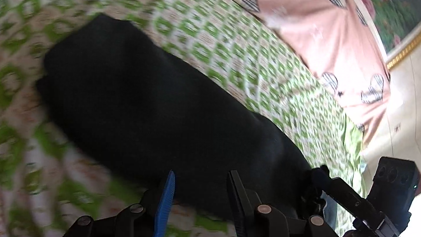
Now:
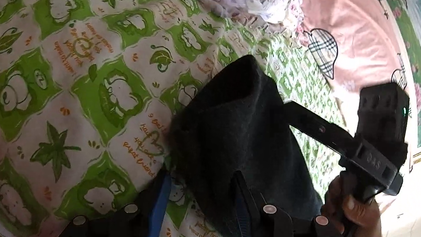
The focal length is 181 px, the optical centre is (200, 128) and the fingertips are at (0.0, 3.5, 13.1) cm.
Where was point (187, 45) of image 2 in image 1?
[58, 33]
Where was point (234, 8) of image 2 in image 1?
out of view
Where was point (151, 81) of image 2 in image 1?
[28, 67]
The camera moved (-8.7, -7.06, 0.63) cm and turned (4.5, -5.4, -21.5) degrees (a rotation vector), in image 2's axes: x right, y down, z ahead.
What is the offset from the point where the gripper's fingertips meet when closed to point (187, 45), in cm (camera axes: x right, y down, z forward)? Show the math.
Same point in image 1: (58, 33)
Lens distortion: too large to triangulate
Depth ≈ 15.0 cm
Right of the camera ≈ -1.2 cm
Down from the camera ≈ -7.4 cm
Offset = (right, down, depth) - fingertips = (-1.2, -7.4, 15.0) - (0.0, 3.5, 13.1) = (-1.2, -10.9, 1.9) cm
Would closing now pinch that exact spot? no
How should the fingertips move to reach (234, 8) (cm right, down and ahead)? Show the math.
Same point in image 1: out of view, so can't triangulate
Depth ≈ 23.0 cm
Right of the camera ≈ 5.2 cm
Down from the camera ≈ -18.5 cm
Offset = (right, down, depth) - fingertips = (5.2, -18.5, 23.0) - (0.0, 3.5, 13.1) = (5.2, -22.0, 9.9) cm
Would closing now pinch that exact spot? no
